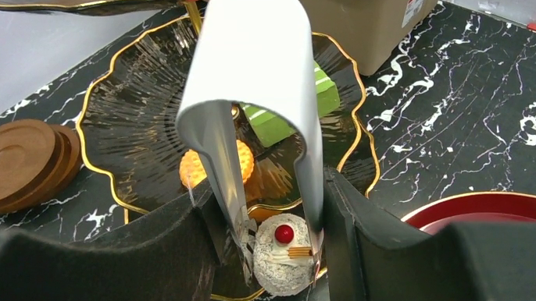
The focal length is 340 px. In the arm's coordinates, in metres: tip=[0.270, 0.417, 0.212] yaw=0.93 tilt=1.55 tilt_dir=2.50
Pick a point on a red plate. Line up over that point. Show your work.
Red plate: at (489, 206)
Where the gripper would land: (275, 175)
Error right in the picture ~ 0.177 m
Error up in the picture ~ 0.064 m (as if seen from straight overhead; perspective puts the point's pixel below the landing spot)
Picture right, in the arm's axes = (cos(yaw), sin(yaw)) = (cos(0.93), sin(0.93)) = (0.598, 0.802)
Picture up, in the arm's axes = (-sin(yaw), cos(yaw)) = (-0.802, 0.598)
Move = error right * picture right + error up * picture up = 0.177 * (0.598, 0.802) + 0.064 * (-0.802, 0.598) = (0.055, 0.180) m
Target = tip + move = (0.270, 0.417) + (0.055, 0.180) = (0.325, 0.597) m
Distance to move = sqrt(0.055**2 + 0.180**2) = 0.188 m
Lined up to begin with (within 0.02 m)? 0.188 >= 0.02, so no
